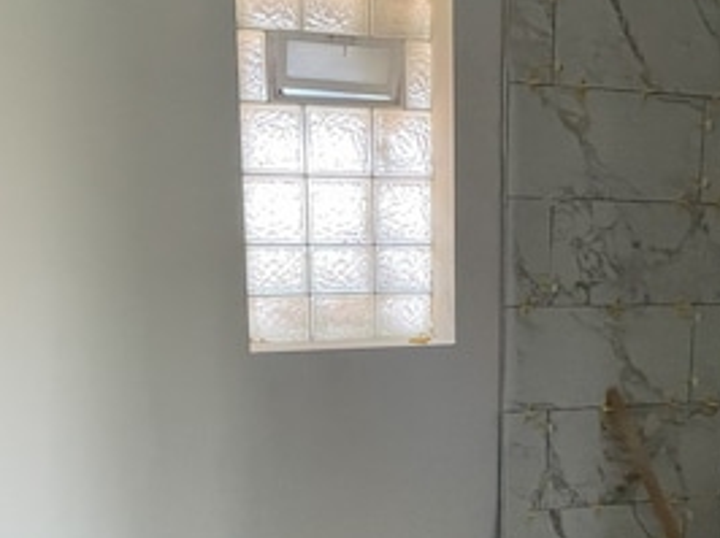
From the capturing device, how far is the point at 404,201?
1.98 metres

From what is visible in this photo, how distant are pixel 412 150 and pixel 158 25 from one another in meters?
0.70

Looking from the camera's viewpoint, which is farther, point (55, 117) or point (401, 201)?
point (401, 201)

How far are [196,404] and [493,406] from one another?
792 mm

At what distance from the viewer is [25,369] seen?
5.51 ft

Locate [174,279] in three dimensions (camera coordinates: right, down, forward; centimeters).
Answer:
(-43, 4, 172)

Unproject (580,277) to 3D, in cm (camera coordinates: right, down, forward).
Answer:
(62, 3, 186)

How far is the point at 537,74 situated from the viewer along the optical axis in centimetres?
185

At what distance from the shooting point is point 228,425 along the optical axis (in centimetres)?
175

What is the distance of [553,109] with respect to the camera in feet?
6.07

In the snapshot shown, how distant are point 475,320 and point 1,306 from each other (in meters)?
1.15

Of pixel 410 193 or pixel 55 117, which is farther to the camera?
pixel 410 193

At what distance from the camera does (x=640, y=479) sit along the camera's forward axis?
6.13 ft

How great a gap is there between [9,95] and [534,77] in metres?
1.25

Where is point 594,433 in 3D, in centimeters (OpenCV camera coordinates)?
(68, 48, 186)

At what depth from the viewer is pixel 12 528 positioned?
1.67 metres

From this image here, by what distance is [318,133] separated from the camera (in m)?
1.93

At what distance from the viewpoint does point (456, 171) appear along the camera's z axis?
183 centimetres

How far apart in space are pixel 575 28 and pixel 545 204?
47 cm

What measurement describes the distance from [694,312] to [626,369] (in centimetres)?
27
